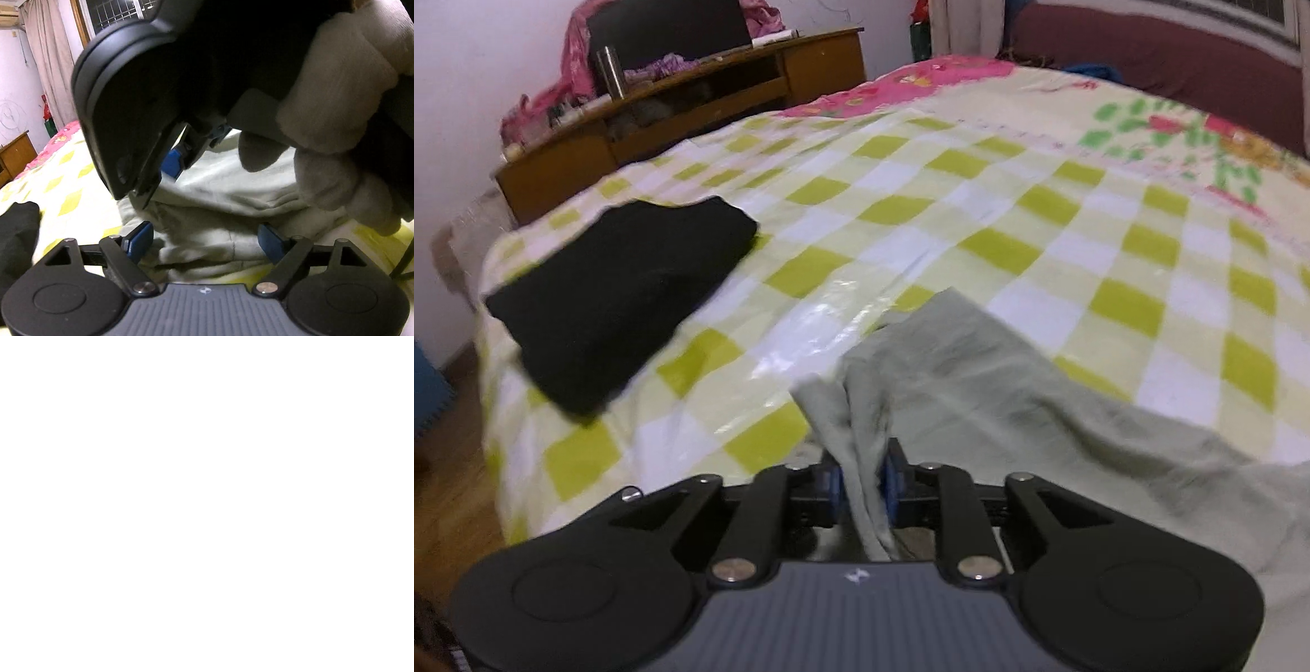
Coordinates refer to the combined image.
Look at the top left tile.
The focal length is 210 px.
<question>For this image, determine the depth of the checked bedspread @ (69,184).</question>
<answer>The depth is 34.6 cm.</answer>
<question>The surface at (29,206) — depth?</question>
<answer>About 27.7 cm from the camera.</answer>
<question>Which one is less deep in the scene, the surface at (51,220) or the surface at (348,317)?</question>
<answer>Looks like the surface at (348,317).</answer>
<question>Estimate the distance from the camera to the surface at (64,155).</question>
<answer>Roughly 48.9 cm.</answer>
